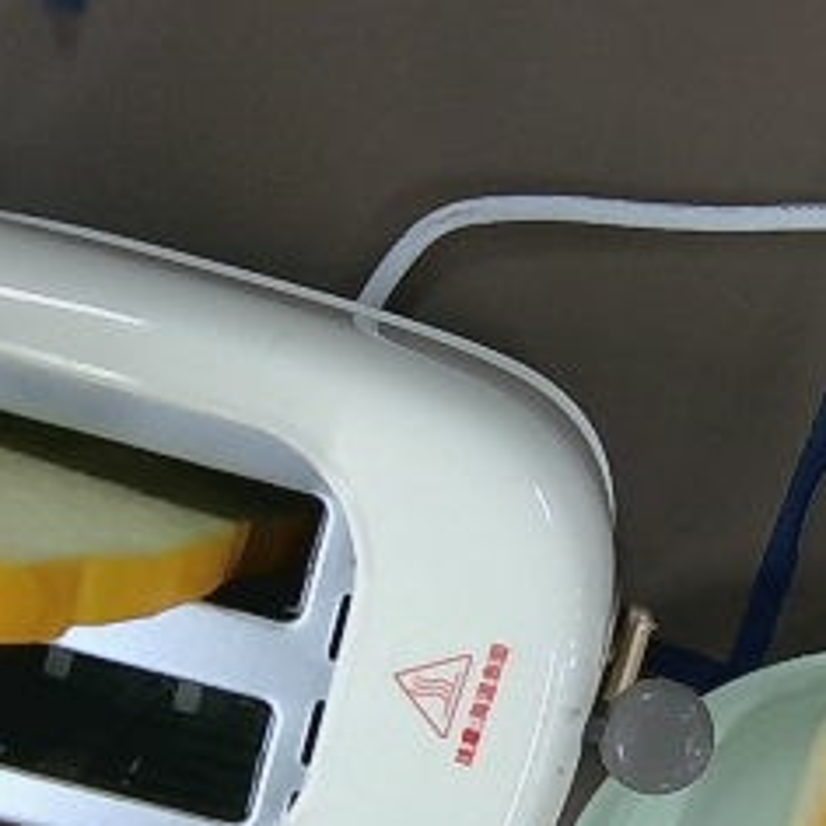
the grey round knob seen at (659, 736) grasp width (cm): 2.3
